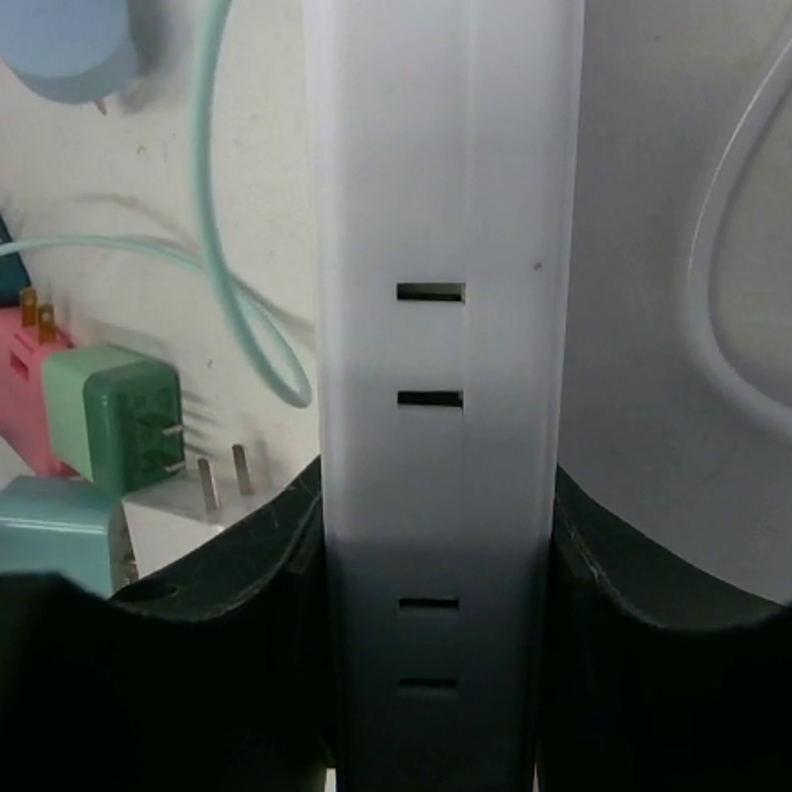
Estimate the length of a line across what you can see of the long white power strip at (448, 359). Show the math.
Physical size ≈ 2.8 cm
Edge pixels: (322, 359), (561, 359)
Size in the image = 561 - 322 = 239 px
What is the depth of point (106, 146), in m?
0.234
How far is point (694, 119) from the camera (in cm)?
12.9
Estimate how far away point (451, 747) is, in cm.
9.8
